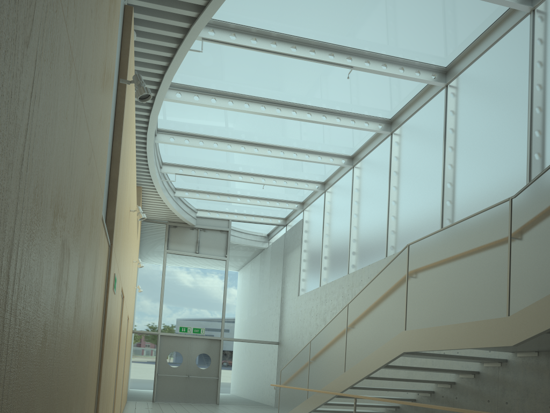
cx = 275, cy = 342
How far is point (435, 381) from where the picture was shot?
655 centimetres

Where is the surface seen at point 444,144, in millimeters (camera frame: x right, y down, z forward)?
(2748, -3210, 7375)

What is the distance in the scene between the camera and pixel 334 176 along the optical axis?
38.4ft

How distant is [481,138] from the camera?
6.55 meters

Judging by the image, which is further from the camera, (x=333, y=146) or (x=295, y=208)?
(x=295, y=208)

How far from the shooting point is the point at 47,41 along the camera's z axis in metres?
1.14

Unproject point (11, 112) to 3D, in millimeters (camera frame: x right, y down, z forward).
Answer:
(-525, -459, 908)

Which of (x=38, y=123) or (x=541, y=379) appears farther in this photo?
(x=541, y=379)

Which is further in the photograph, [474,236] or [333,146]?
[333,146]

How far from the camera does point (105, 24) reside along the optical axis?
2.18 m

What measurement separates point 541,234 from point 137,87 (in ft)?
10.7

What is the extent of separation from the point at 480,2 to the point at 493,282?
14.8 ft

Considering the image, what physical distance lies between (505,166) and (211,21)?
176 inches

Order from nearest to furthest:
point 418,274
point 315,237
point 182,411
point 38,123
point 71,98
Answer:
point 38,123, point 71,98, point 418,274, point 182,411, point 315,237

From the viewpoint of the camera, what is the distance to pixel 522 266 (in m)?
3.65

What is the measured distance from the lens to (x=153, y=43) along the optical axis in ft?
19.8

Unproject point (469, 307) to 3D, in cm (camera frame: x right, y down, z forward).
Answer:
(179, -33, 421)

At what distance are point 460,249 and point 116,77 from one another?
3.39 metres

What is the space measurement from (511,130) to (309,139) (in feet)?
15.6

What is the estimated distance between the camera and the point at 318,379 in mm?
7590

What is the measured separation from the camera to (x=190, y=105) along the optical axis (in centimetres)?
849

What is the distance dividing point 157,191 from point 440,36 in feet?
23.8

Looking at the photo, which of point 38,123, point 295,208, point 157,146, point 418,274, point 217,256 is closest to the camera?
point 38,123
